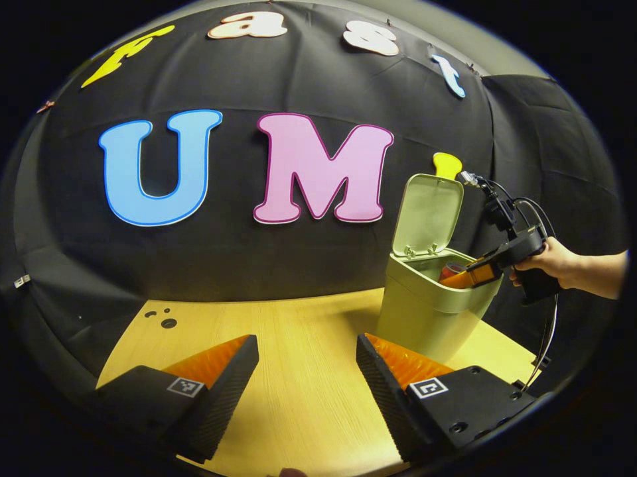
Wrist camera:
1. Quick one: point column 178, row 175 or point column 269, row 391, which is farther out from the camera?
point column 178, row 175
2. distance from camera to point column 237, row 350?
0.108 metres
3. the depth at point column 419, row 346?
0.314 metres
4. is point column 161, row 116 behind point column 154, row 321 depth-wise
Yes or no?
no
5. how about point column 299, row 232, is it farther than 0.2 metres from the camera
Yes or no?
yes
